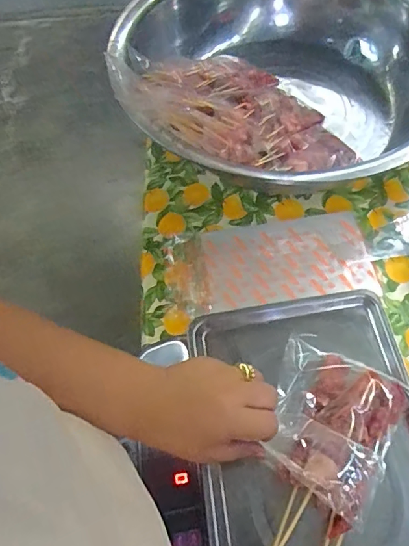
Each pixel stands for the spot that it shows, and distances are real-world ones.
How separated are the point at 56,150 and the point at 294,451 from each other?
1.672 metres

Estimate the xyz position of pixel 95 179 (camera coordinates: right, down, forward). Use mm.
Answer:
(-411, -360, 1725)

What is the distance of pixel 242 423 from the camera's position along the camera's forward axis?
0.418 metres

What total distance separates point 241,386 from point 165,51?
27.56 inches

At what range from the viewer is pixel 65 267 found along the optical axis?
178.7cm

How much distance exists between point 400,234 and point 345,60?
0.436 m

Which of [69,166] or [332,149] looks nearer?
[332,149]

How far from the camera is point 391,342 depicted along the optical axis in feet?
1.658

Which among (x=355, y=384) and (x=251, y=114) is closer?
(x=355, y=384)

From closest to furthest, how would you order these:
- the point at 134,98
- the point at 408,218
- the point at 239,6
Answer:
the point at 134,98
the point at 408,218
the point at 239,6

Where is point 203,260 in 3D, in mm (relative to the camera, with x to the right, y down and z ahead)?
(-1, -20, 700)

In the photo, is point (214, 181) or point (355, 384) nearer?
point (355, 384)

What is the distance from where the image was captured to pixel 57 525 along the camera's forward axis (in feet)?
0.775

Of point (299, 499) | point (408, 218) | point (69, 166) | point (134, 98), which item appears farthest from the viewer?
point (69, 166)

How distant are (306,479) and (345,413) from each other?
7.3 cm

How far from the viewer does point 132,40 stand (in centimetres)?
81.2

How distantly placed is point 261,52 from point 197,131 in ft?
1.444

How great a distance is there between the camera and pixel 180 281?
0.679 meters

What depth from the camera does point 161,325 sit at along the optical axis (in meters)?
0.672

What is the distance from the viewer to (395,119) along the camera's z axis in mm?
776

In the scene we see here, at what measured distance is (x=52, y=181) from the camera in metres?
1.786

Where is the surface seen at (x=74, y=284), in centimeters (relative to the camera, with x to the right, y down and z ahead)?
(-48.8, 3.7, 176.6)

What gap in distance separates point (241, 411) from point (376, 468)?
0.482 ft
